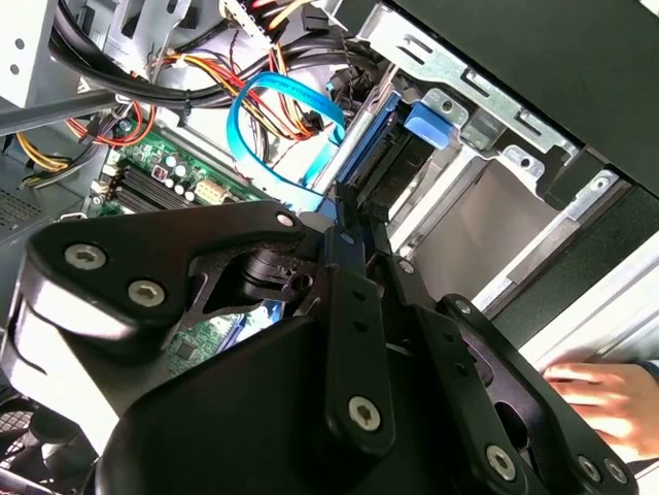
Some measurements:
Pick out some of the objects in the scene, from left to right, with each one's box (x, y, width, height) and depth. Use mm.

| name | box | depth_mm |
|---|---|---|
| black computer fan | [0, 389, 97, 106] | 308 |
| black cable bundle | [49, 0, 329, 110] | 192 |
| red and yellow wire | [67, 102, 90, 45] | 272 |
| red and yellow wire | [164, 54, 143, 86] | 232 |
| black cable bundle | [175, 19, 55, 35] | 281 |
| red and yellow wire | [270, 44, 45, 95] | 239 |

